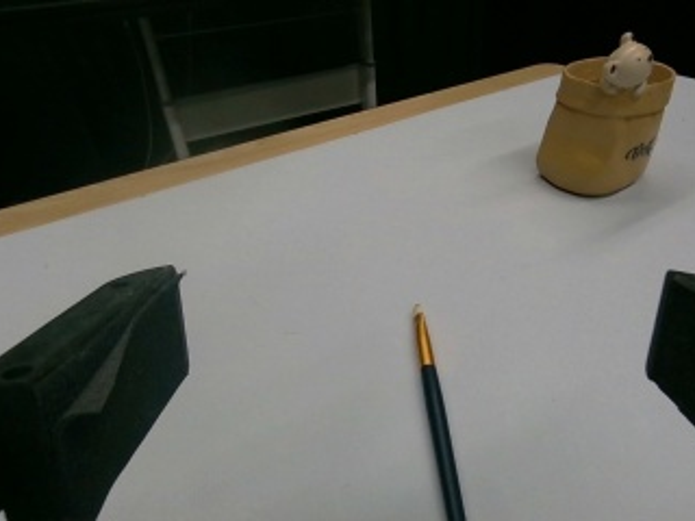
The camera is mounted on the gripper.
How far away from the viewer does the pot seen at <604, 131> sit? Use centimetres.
30.6 centimetres
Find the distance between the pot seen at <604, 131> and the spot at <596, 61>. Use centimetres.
7.6 centimetres
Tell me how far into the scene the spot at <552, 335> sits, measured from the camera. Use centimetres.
23.5 centimetres
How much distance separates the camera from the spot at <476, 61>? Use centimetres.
175.2 centimetres
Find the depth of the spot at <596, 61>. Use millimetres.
344 millimetres
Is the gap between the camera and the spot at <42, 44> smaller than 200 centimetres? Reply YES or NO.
YES
